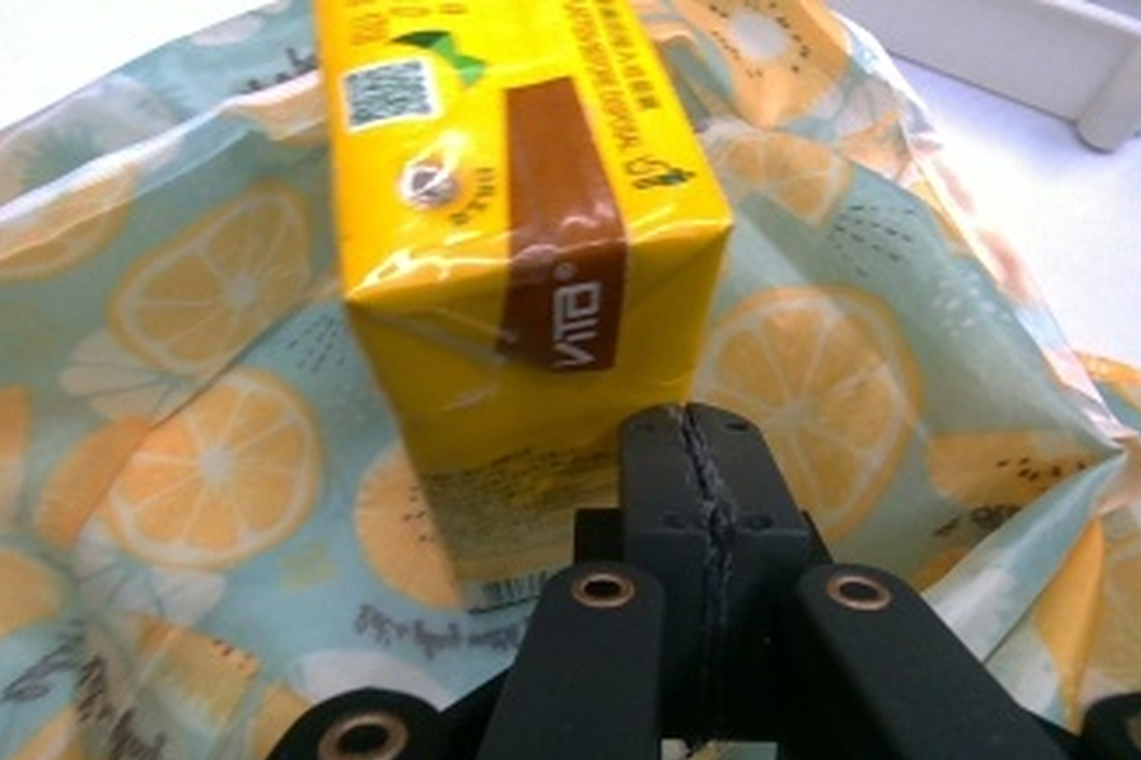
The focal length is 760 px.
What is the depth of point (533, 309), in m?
0.079
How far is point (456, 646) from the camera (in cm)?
15.9
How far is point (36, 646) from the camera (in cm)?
10.8
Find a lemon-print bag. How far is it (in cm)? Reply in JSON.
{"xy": [159, 572], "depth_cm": 16.2}
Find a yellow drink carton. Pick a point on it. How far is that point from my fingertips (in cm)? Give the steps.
Where the fingertips would meet: at (681, 471), depth: about 11.4 cm
Yellow drink carton: at (537, 215), depth: about 7.6 cm
Forward = object depth - fingertip depth = 7.6 - 11.4 = -3.8 cm
Right of the fingertips: about -1.8 cm
Down from the fingertips: about -2.8 cm
Straight-line distance = sqrt(forward^2 + right^2 + down^2) = sqrt((-3.8)^2 + (-1.8)^2 + (-2.8)^2) = 5.1 cm
